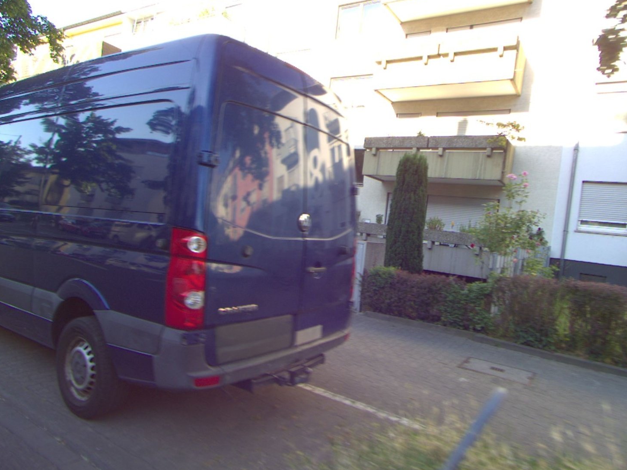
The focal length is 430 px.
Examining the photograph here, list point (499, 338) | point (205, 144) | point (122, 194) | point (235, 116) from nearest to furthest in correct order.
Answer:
1. point (205, 144)
2. point (235, 116)
3. point (122, 194)
4. point (499, 338)

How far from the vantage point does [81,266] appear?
310cm

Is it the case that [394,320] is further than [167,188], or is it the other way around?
[394,320]

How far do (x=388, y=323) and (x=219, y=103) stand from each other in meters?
5.20

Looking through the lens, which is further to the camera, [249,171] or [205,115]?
[249,171]

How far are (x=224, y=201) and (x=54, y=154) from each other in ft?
5.99

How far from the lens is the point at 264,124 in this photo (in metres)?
2.84

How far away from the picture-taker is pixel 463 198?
45.4 feet

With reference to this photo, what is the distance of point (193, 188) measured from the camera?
99.3 inches

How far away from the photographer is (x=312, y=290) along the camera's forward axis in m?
3.27

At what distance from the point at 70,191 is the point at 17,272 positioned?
0.97m

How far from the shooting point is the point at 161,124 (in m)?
2.76

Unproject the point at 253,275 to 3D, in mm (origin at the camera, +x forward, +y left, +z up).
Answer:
(2767, 380, -252)

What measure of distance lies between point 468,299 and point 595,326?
5.56ft

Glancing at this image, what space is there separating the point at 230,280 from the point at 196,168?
0.67 meters

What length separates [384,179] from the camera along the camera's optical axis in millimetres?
14986

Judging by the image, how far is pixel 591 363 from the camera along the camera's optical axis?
206 inches

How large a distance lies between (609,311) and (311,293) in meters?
4.27

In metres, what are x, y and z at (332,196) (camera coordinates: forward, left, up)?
(3.49, -0.17, 0.30)

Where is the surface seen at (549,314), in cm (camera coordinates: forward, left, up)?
(564, -327, -105)

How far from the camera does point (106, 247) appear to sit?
294cm

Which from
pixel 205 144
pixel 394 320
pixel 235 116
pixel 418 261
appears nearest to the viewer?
pixel 205 144

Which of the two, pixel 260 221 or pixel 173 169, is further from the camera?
pixel 260 221
